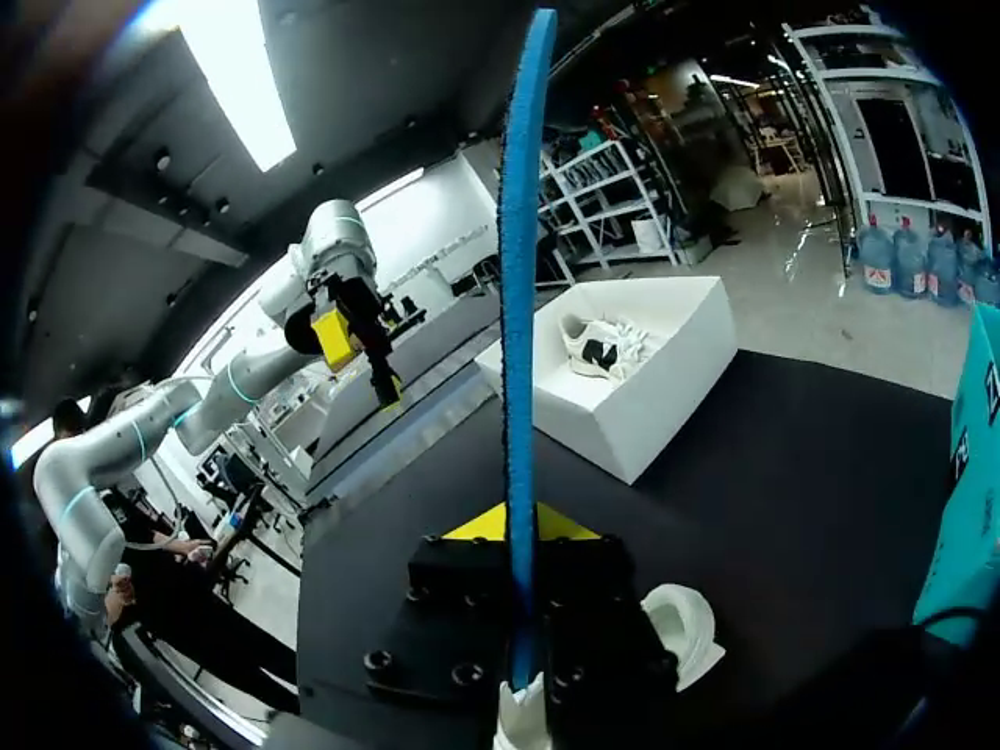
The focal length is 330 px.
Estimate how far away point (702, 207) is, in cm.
287.5
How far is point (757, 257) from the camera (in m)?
2.216
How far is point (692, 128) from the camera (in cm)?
328.9
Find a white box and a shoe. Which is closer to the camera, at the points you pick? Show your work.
White box: pixel (619, 425), depth: about 35.5 cm
Shoe: pixel (605, 350), depth: about 57.0 cm
Comparison: 35.5 < 57.0
Answer: white box
